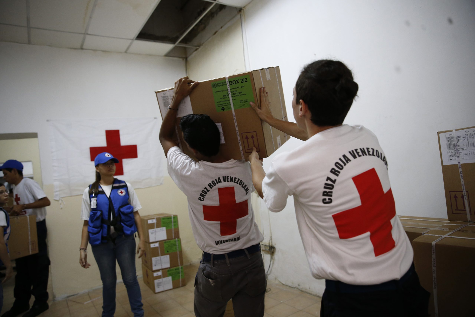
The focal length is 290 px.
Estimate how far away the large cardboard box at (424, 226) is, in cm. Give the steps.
Endpoints: (410, 242), (449, 220)
Actual size: about 19.1 cm
Size in the image = sqrt((449 - 410)^2 + (242 - 220)^2) = 45 px
Distance from the camera = focal length * actual size / size in the image = 290 * 19.1 / 45 = 123.1 cm
